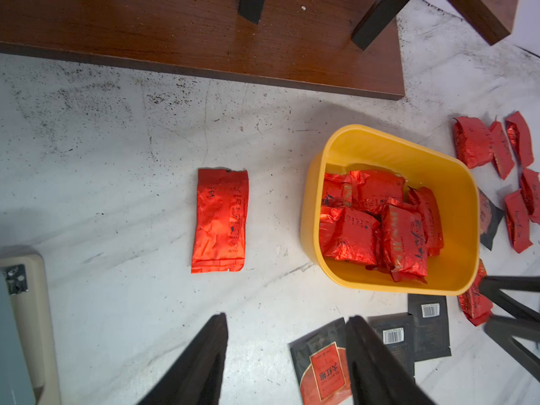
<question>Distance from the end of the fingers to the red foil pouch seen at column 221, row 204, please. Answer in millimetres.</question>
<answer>169 mm.</answer>
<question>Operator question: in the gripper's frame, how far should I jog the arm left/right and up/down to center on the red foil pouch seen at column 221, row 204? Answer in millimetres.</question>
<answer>Left by 71 mm, down by 25 mm.</answer>
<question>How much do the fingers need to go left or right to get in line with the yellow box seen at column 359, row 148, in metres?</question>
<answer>Right by 0.089 m.</answer>
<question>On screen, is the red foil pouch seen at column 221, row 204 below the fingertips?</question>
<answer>No.</answer>
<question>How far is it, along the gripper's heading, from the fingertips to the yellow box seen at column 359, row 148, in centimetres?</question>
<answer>22.4 cm.</answer>
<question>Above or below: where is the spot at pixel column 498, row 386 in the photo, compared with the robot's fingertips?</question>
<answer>Below.</answer>
